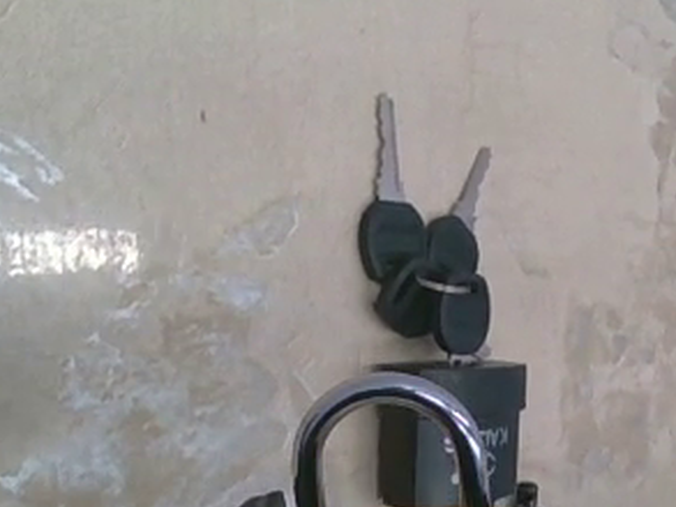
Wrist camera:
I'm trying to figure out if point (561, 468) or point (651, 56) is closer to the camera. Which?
Point (561, 468)
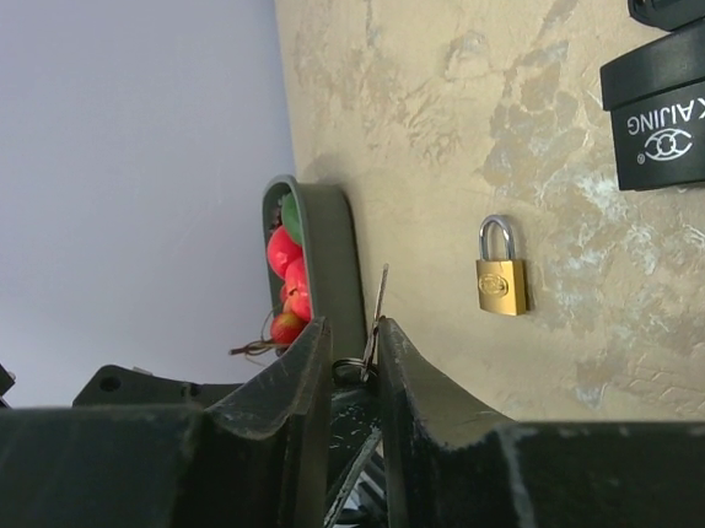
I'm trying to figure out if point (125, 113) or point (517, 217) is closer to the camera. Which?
Point (517, 217)
